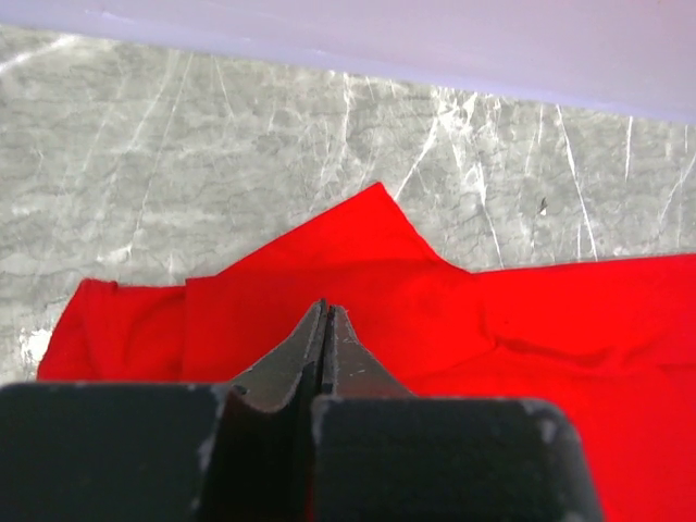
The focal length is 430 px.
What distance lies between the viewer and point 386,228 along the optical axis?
278mm

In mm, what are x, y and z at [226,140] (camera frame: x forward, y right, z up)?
(251, -71, 73)

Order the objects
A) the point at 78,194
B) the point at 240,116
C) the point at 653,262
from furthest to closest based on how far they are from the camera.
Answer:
the point at 653,262, the point at 240,116, the point at 78,194

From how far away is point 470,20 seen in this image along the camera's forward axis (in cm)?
29.8

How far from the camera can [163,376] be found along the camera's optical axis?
0.680 ft

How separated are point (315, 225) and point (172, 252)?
0.08 metres

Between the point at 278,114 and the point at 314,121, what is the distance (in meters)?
0.02

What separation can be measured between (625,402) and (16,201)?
16.92 inches

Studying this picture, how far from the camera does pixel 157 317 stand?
212 mm

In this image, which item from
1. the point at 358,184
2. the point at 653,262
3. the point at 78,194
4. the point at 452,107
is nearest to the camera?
the point at 78,194

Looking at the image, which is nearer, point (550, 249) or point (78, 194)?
point (78, 194)

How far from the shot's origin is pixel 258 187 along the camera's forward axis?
0.26 m

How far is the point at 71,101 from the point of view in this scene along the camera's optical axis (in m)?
0.22

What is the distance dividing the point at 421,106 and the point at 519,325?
0.563 feet

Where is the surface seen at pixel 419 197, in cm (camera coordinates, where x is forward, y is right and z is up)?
(29.5, 5.0, 4.6)

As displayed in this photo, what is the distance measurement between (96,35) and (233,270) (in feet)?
0.49

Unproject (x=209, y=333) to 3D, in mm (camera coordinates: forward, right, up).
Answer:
(215, -70, -35)

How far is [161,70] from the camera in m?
0.24

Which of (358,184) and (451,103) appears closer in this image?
(358,184)

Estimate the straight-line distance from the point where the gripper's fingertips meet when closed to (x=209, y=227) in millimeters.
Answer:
122

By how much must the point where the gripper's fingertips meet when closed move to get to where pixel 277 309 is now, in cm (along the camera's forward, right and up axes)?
(8.2, -3.1, -0.7)

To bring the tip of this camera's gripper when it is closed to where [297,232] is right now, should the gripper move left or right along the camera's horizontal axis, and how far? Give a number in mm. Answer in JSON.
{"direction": "left", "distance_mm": 24}

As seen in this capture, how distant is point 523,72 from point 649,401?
0.938 ft

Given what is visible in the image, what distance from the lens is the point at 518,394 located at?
0.971 ft

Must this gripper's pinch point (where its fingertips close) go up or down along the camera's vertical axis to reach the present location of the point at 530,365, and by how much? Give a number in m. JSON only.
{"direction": "down", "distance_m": 0.054}

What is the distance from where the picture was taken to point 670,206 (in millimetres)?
395

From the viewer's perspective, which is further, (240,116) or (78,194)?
(240,116)
